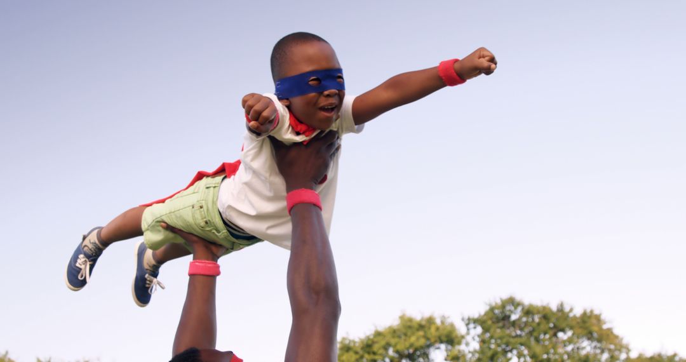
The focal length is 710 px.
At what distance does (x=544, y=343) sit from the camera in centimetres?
1603

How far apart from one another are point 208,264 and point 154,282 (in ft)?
4.37

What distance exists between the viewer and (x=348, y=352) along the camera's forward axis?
16.2m

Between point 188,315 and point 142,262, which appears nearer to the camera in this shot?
point 188,315

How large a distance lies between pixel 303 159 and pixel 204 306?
1024 mm

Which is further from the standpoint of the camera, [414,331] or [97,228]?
[414,331]

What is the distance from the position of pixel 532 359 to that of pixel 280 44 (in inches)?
530

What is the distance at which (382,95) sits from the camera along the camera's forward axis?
12.5 feet

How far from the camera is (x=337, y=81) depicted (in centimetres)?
371

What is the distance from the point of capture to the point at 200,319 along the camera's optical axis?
12.8 feet

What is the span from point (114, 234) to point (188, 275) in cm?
100

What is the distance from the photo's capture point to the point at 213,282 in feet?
13.7

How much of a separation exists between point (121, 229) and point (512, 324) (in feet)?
43.8

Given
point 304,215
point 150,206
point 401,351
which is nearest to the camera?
point 304,215

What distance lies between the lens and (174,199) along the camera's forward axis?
4398 millimetres

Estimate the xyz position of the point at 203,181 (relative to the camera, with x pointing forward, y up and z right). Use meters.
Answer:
(4.41, 0.00, -0.87)

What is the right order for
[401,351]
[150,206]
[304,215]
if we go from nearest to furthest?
[304,215]
[150,206]
[401,351]

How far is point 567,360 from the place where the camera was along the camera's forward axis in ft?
51.6

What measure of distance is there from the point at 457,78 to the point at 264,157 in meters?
1.11

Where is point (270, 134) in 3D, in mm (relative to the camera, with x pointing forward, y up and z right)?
(3658, 242, -377)

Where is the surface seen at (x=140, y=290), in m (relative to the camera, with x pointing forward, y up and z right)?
(5.40, -0.84, -1.55)

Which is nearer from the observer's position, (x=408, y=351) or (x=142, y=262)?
(x=142, y=262)

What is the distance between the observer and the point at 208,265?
4.21 meters
